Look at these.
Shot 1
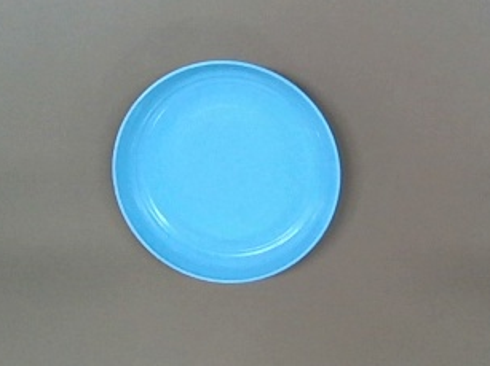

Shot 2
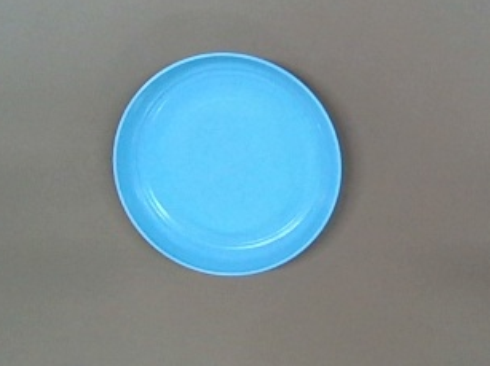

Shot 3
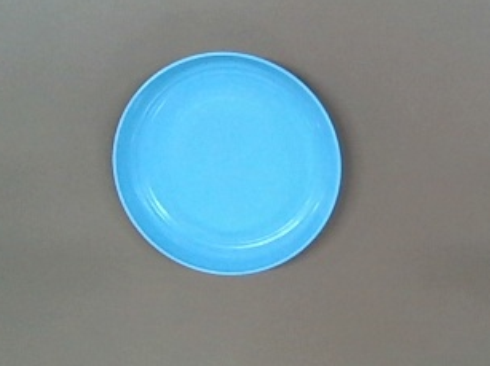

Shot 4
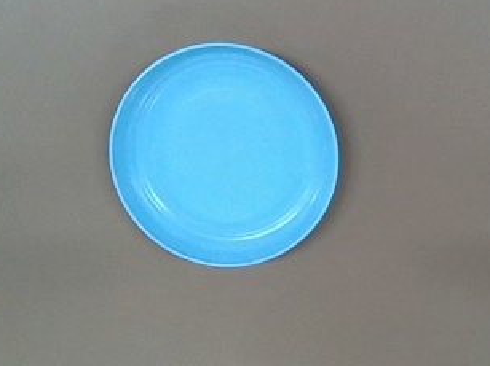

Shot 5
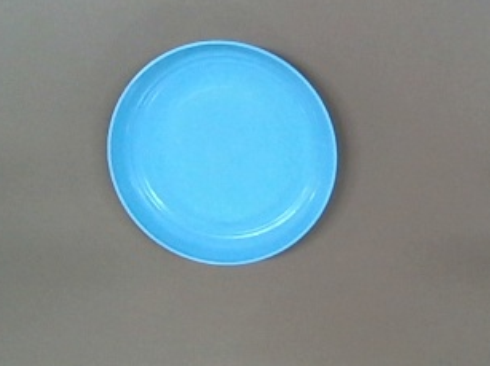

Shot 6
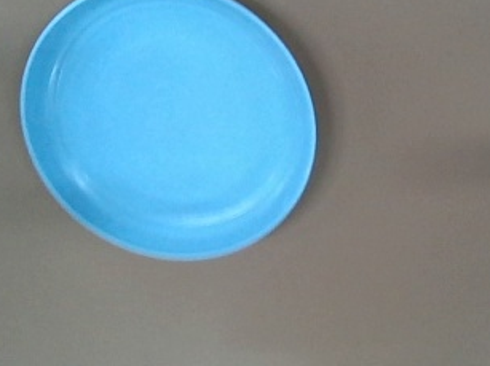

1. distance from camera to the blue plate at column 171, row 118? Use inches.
Around 17.2 inches
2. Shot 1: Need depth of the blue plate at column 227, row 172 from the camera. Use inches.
Around 22.1 inches
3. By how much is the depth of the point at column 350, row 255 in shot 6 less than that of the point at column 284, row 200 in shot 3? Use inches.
3.6 inches
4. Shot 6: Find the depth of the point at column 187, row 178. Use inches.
Around 17.9 inches
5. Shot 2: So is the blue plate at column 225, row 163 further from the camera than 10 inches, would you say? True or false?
True
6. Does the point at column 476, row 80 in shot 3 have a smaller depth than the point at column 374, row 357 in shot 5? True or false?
True
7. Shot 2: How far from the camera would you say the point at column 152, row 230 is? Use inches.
Around 22.7 inches
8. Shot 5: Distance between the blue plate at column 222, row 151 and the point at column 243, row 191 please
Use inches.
Around 1.6 inches
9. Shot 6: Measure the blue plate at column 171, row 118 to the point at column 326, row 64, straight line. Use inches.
Around 4.5 inches
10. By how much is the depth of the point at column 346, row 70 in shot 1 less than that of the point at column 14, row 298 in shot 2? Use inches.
4.0 inches
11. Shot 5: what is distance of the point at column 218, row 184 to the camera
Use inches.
Around 22.2 inches
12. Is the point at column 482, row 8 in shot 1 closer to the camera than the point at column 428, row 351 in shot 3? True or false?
True
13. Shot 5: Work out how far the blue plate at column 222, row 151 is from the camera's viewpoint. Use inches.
Around 21.9 inches
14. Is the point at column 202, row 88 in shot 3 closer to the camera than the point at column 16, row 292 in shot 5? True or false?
True
